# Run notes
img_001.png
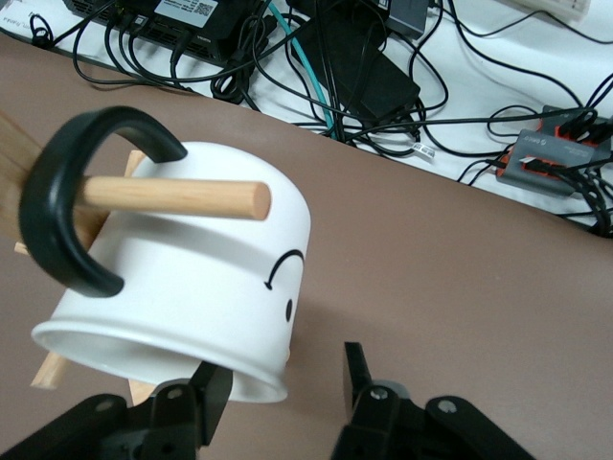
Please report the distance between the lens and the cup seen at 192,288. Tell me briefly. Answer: That's 12 centimetres.
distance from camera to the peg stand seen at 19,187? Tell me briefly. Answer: Roughly 11 centimetres.
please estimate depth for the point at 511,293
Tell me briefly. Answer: 43 centimetres, roughly.
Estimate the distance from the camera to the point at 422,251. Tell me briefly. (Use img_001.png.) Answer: Close to 44 centimetres.
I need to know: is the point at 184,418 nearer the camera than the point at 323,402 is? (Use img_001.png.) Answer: yes
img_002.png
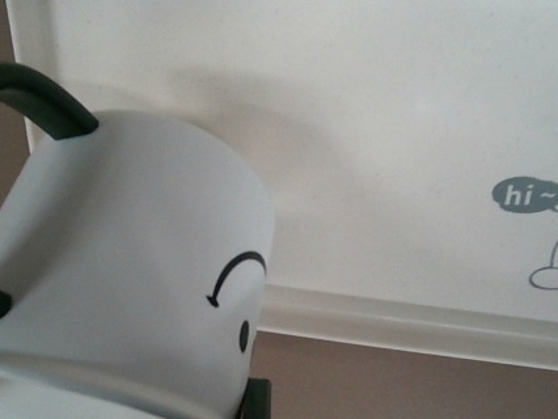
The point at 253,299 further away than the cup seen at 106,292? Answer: yes
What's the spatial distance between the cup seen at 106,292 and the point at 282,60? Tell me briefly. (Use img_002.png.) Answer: About 11 centimetres, straight-line.
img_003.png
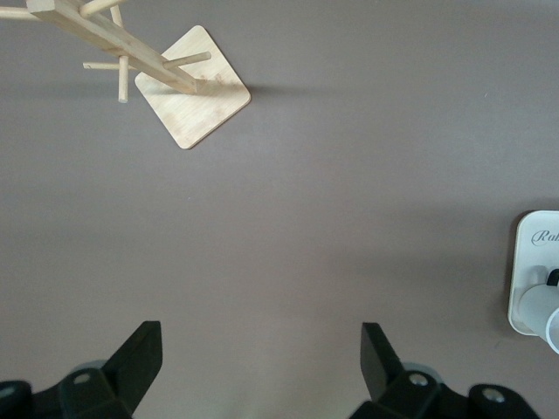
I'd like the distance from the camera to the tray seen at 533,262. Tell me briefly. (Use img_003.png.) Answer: It's 58 centimetres away.
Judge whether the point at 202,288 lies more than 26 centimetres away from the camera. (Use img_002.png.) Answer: no
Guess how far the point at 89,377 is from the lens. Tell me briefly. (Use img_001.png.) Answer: Around 37 centimetres.
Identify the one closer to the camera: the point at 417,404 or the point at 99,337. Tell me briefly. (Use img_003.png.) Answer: That would be the point at 417,404.
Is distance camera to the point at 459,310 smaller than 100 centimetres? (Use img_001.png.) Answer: yes
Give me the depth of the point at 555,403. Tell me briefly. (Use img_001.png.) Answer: 39 centimetres from the camera.
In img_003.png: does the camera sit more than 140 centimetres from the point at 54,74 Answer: no
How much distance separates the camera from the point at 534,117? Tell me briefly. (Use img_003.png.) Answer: Its depth is about 55 centimetres.
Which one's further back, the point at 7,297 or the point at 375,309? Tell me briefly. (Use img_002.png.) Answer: The point at 375,309 sits farther back.
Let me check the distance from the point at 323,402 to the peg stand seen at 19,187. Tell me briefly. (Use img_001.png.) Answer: ~34 centimetres
